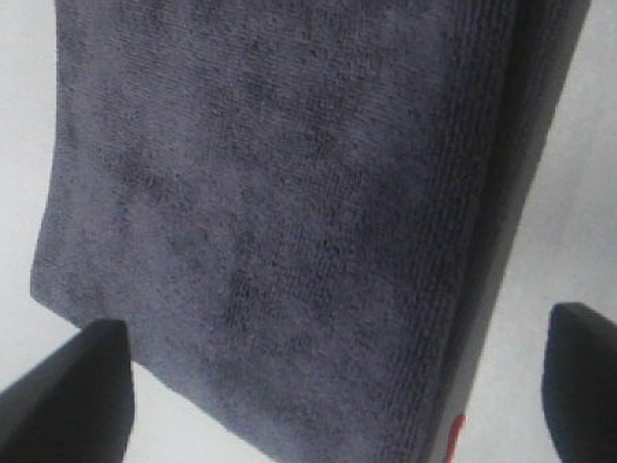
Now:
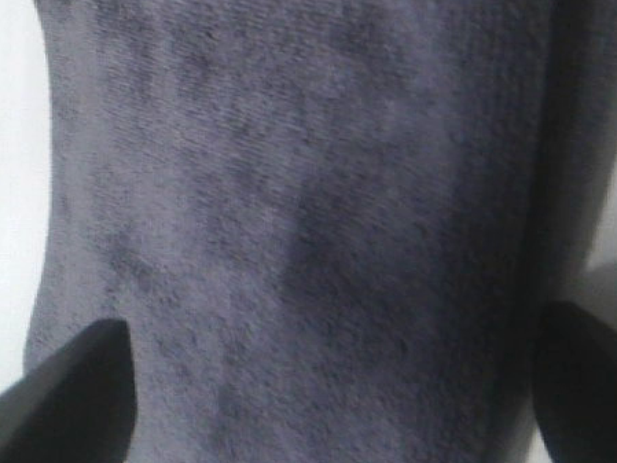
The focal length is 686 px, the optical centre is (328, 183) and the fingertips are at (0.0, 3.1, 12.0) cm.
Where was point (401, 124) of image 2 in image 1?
[399, 29]
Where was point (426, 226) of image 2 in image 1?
[419, 110]
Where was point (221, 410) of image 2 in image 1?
[233, 291]
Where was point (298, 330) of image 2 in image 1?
[304, 215]
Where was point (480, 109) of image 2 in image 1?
[469, 7]
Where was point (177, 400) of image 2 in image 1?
[191, 290]
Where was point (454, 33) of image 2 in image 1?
out of view
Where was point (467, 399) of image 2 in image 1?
[451, 248]
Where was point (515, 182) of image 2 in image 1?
[494, 67]
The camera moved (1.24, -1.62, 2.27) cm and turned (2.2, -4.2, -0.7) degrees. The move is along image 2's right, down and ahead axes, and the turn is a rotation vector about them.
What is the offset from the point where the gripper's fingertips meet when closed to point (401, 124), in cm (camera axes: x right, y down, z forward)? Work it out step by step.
Same point in image 1: (399, 29)
Lens distortion: small
Corrected for the turn = (399, 29) rotated by (-2.2, 4.2, 0.7) degrees = (451, 56)
Parallax in y = 56 - 124 = -68 px
Pixels from centre = 56 - 183 = -127 px
Depth = (focal length * move down - pixels from centre * move ahead) / parallax = (686 * (-1.62) - (-127) * 2.27) / (-68) = (-1111.32 - (-288.29)) / (-68) = -823.03 / (-68) = 12.1 cm
Right of the camera = (x - centre x) * depth / focal length = (401 - 328) * 12.1 / 686 = 1.3 cm
Down from the camera = (y - centre y) * depth / focal length = (124 - 183) * 12.1 / 686 = -1.0 cm
From the fingertips = (right, down, depth) - fingertips = (1.3, -1.0, 12.1) - (0.0, 3.1, 12.0) = (1.3, -4.1, 0.1) cm
Between the fingers? no
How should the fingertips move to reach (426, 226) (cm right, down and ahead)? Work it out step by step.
Same point in image 1: (419, 110)
Lens distortion: small
Corrected for the turn = (419, 110) rotated by (-2.2, 4.2, 0.7) degrees = (471, 137)
Parallax in y = 137 - 226 = -89 px
Pixels from centre = 137 - 183 = -46 px
Depth = (focal length * move down - pixels from centre * move ahead) / parallax = (686 * (-1.62) - (-46) * 2.27) / (-89) = (-1111.32 - (-104.42)) / (-89) = -1006.9 / (-89) = 11.3 cm
Right of the camera = (x - centre x) * depth / focal length = (426 - 328) * 11.3 / 686 = 1.6 cm
Down from the camera = (y - centre y) * depth / focal length = (226 - 183) * 11.3 / 686 = 0.7 cm
From the fingertips = (right, down, depth) - fingertips = (1.6, 0.7, 11.3) - (0.0, 3.1, 12.0) = (1.6, -2.4, -0.7) cm
Between the fingers? no
